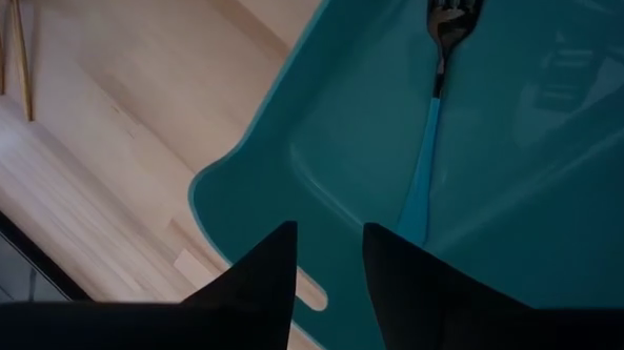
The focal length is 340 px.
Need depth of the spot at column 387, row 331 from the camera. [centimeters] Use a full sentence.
Along the camera's viewing axis, the spot at column 387, row 331 is 8.5 cm out.

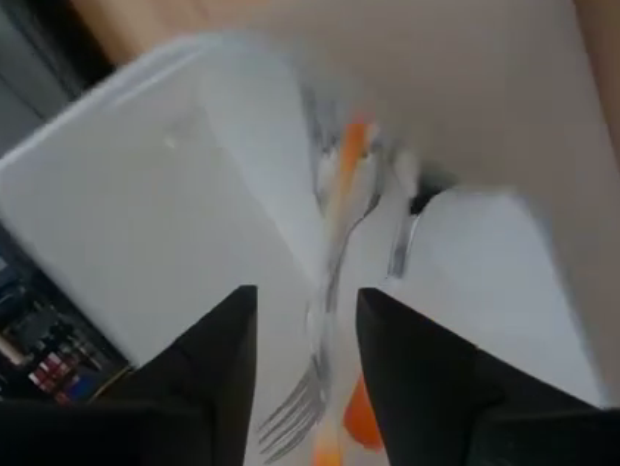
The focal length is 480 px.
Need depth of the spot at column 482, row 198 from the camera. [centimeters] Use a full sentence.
Along the camera's viewing axis, the spot at column 482, row 198 is 14.0 cm out.

